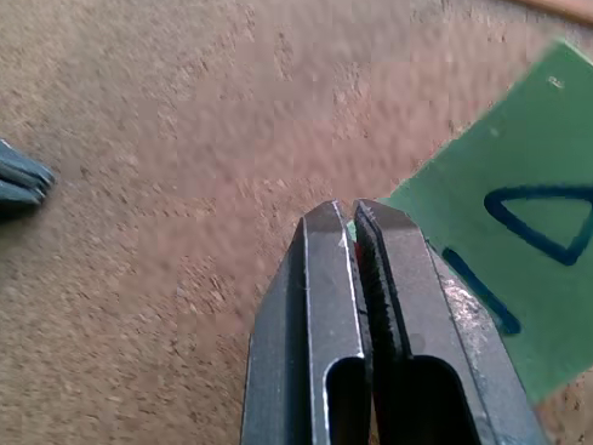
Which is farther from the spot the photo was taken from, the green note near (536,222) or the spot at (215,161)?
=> the spot at (215,161)
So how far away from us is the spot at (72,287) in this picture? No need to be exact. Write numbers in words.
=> one hundred thirty-two millimetres
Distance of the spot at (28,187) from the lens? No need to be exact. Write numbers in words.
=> one hundred forty-nine millimetres
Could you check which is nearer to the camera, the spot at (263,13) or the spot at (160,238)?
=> the spot at (160,238)
